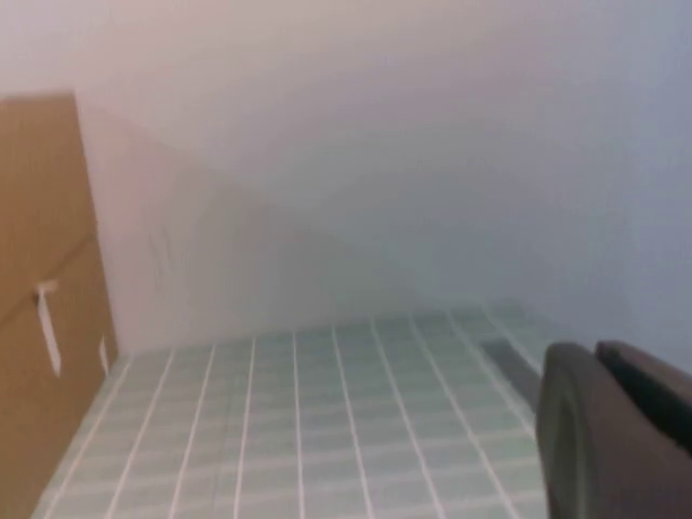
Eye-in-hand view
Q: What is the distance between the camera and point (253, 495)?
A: 49.2 centimetres
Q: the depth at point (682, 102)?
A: 74.5 centimetres
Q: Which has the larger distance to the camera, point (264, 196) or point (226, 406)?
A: point (264, 196)
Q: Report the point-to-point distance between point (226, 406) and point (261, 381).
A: 5.5 centimetres
